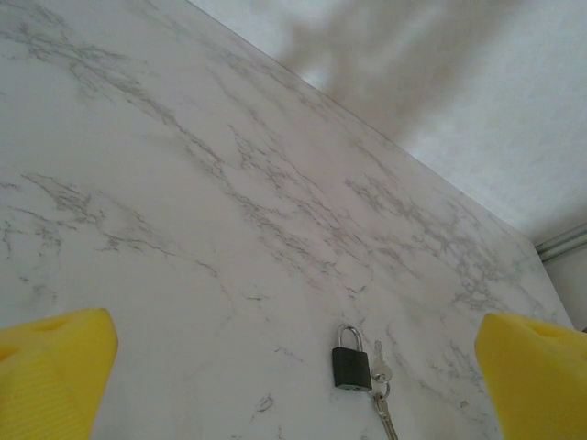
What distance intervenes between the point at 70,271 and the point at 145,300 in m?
0.044

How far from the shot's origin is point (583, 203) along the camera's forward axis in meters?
0.686

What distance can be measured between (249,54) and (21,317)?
393 millimetres

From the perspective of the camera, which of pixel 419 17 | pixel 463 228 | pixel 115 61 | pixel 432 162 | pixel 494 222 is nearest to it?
pixel 115 61

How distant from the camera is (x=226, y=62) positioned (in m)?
0.417

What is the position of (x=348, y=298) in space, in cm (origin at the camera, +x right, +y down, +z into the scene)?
(5.1, 7.3, 32.7)

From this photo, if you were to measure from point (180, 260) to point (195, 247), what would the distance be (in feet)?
0.057

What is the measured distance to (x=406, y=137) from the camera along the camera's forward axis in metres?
0.586

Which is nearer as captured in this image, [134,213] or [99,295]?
[99,295]

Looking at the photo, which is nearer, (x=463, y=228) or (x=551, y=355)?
(x=551, y=355)

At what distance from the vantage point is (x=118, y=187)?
0.248 m

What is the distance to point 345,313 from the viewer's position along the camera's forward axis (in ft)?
1.034

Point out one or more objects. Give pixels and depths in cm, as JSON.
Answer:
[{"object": "black padlock", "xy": [349, 364], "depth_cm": 27.1}]

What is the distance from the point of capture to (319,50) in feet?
1.584

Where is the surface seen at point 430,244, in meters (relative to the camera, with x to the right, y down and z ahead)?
(0.186, 0.035, 0.481)

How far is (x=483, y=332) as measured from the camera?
92mm

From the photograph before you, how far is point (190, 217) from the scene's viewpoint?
271 mm

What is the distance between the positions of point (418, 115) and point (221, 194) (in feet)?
1.262
